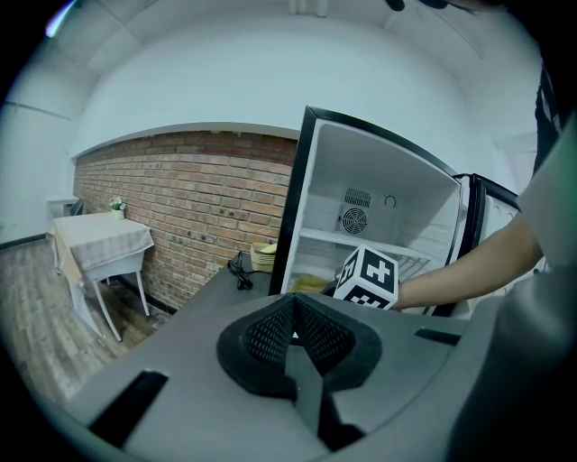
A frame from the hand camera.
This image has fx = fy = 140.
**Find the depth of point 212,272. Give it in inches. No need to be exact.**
It's 31in away.

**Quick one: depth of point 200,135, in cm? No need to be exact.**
67cm or so.

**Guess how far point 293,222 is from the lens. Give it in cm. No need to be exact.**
Approximately 21cm.

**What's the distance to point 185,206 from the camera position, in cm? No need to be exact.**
Its depth is about 73cm.

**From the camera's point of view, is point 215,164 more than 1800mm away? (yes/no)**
No.

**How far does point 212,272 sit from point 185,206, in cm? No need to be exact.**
Somewhere around 46cm.

